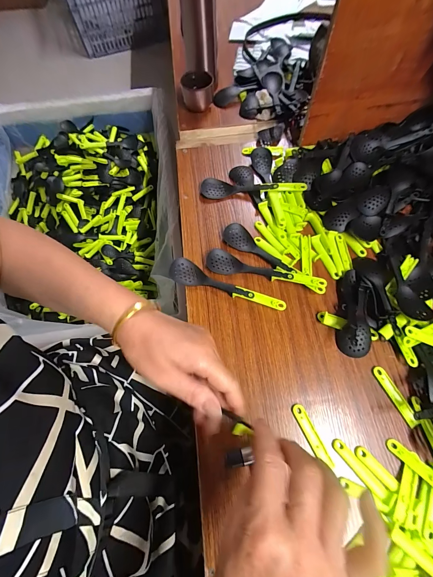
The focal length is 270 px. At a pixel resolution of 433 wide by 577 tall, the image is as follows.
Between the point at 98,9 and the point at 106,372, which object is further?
the point at 98,9

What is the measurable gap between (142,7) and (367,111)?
7.668 ft

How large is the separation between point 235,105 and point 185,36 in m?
0.284

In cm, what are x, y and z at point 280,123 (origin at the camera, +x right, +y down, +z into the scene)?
(12.9, -33.4, 53.9)

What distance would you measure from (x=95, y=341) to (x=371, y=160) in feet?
1.916

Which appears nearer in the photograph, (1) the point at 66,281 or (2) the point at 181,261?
(1) the point at 66,281

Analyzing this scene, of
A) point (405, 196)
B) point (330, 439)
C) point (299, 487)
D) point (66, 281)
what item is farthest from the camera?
point (405, 196)

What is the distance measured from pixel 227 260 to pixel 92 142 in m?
0.750

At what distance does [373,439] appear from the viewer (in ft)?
1.067

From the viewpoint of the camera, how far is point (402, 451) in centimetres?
31.5

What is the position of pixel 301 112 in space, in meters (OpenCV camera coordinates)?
(0.170, -0.351, 0.528)

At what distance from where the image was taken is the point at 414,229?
424 mm

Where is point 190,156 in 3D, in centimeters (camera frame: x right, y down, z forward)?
(-5.1, -25.6, 51.3)

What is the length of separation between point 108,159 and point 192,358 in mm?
832

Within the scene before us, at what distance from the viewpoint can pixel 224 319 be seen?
386 mm

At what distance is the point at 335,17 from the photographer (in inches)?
13.26

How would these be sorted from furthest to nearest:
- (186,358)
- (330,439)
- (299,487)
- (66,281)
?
(330,439) → (66,281) → (186,358) → (299,487)

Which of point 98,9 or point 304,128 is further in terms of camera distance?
point 98,9

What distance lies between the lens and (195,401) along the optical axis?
25.0 centimetres

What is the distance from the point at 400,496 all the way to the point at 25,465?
14.56 inches

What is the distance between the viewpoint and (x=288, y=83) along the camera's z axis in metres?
0.556

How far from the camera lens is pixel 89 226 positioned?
0.834 metres

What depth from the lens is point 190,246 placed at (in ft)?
1.428
